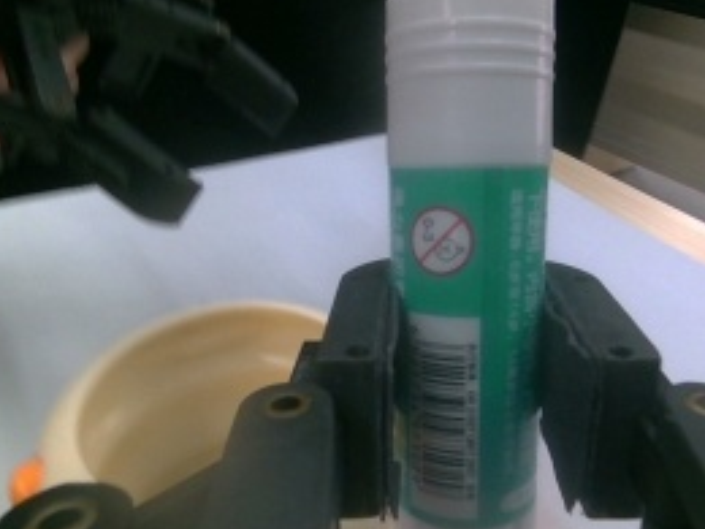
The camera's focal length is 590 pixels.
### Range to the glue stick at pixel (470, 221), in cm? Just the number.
8.5

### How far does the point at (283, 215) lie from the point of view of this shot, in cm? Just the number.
45.2

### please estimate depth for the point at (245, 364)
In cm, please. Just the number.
21.3

